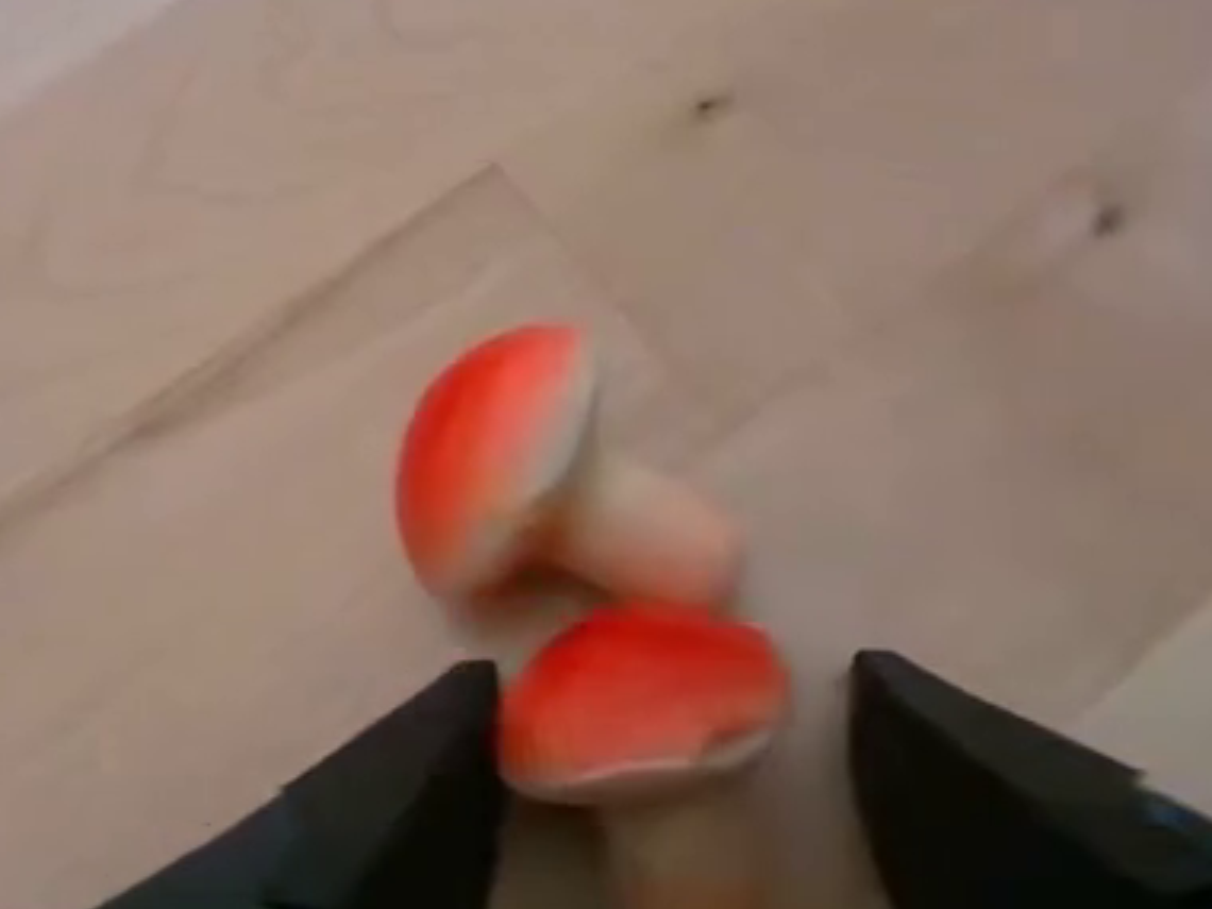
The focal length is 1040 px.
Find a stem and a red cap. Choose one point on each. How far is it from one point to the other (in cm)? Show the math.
Stem: at (677, 840), depth: about 9.5 cm
Red cap: at (508, 406), depth: about 9.3 cm
Gap in the image plane: about 4.3 cm
Depth gap = 9.5 - 9.3 = 0.2 cm
Total distance = sqrt(gap in the image plane^2 + depth gap^2) = sqrt(4.3^2 + 0.2^2) = 4.3 cm
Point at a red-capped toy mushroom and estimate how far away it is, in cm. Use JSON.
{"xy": [649, 696], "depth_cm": 8.8}
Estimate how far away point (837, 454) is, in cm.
11.4
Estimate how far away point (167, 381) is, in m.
0.120
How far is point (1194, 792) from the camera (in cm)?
10.3
